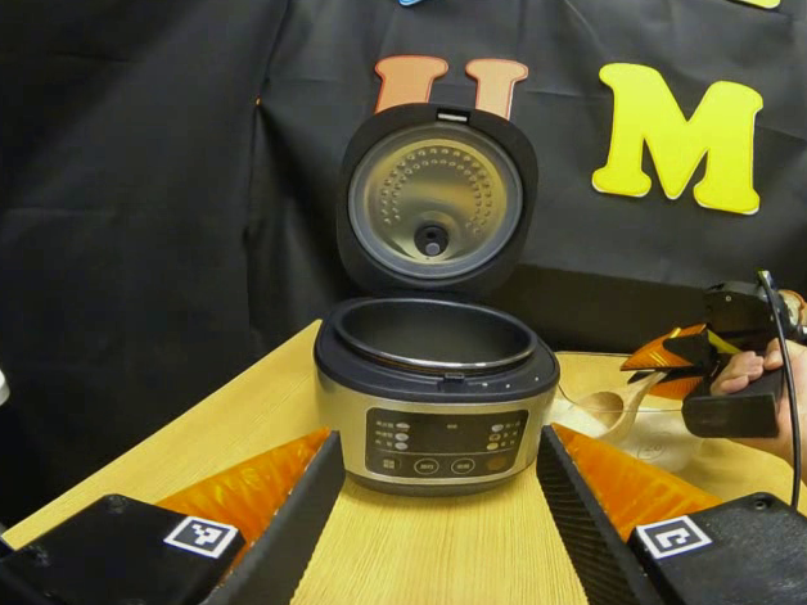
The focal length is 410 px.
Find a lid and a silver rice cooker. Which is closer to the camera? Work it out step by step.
Lid: at (434, 210), depth: about 41.8 cm
Silver rice cooker: at (434, 364), depth: about 26.7 cm
Compare the depths: 26.7 < 41.8
Closer: silver rice cooker
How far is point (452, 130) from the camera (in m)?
0.369
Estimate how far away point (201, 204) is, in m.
0.704
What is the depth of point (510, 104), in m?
0.692
